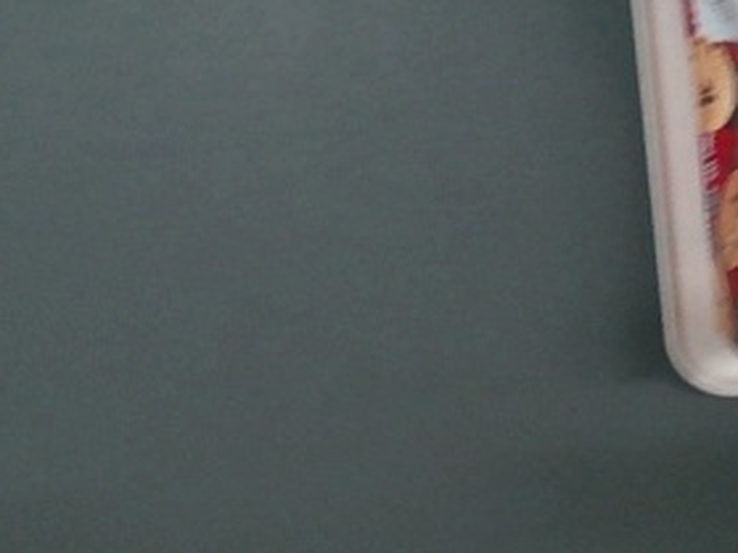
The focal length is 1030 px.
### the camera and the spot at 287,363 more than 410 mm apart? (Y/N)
Y

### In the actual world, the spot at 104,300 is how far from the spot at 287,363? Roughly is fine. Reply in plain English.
Best guess: 104 mm.

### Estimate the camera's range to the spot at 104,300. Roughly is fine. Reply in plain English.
Maybe 559 mm.

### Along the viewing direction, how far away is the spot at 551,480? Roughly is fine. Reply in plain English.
Depth: 537 mm.

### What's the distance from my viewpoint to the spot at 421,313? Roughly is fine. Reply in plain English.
Depth: 533 mm.

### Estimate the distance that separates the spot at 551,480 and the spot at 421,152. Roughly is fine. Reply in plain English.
Just about 185 mm.

